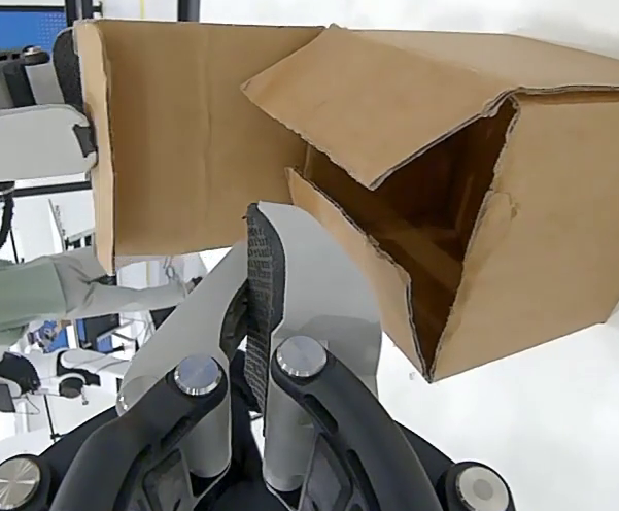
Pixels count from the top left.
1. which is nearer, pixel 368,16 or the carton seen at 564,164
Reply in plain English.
Comparing pixel 368,16 and the carton seen at 564,164, the smaller distance from the camera belongs to the carton seen at 564,164.
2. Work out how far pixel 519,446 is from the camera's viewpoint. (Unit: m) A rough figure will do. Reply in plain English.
Measured from the camera, pixel 519,446 is 0.23 meters away.
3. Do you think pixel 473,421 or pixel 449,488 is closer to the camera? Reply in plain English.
Pixel 473,421 and pixel 449,488 differ in depth, and the closer of them is pixel 449,488.
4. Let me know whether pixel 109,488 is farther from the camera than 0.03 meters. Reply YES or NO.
YES.
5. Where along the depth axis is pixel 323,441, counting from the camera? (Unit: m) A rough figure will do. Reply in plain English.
Measured from the camera, pixel 323,441 is 0.08 meters away.
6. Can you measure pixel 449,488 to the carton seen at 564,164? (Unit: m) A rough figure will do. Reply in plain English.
distance from pixel 449,488 to the carton seen at 564,164 is roughly 0.09 meters
